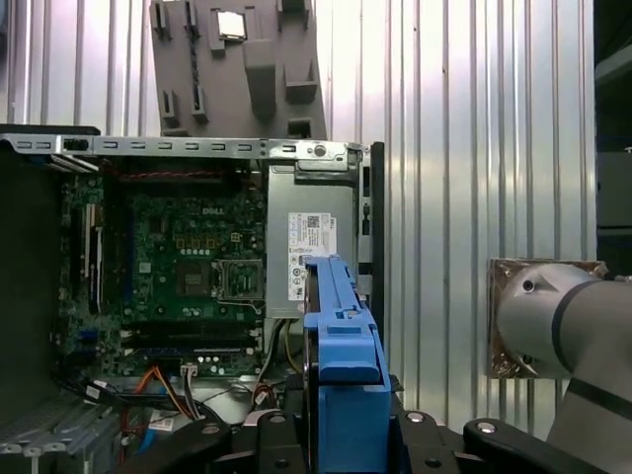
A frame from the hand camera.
I'd like the distance from the camera to the disk at (341, 336).
approximately 4.8 inches
Guess how far the point at (338, 329) is from the lens.
approximately 4.9 inches
Please compute the straight-line distance between the disk at (341, 336) and the point at (390, 136).
approximately 17.6 inches
Let me know the depth of the point at (390, 136).
approximately 20.6 inches
